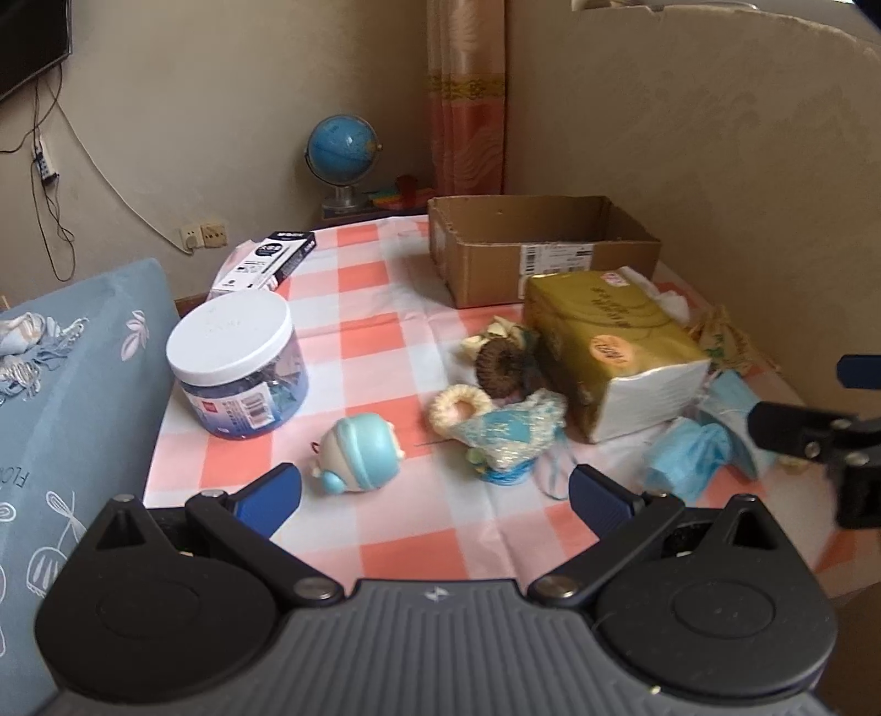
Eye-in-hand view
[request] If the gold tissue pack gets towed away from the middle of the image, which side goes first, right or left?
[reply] right
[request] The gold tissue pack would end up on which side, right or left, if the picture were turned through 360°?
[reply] right
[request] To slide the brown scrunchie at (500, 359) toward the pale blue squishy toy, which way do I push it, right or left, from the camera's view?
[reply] left
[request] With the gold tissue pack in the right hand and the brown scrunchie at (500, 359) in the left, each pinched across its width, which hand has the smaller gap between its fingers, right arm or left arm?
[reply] left arm
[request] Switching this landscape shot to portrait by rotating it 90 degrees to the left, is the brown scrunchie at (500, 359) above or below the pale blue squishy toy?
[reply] above
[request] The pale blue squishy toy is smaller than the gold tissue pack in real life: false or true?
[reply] true
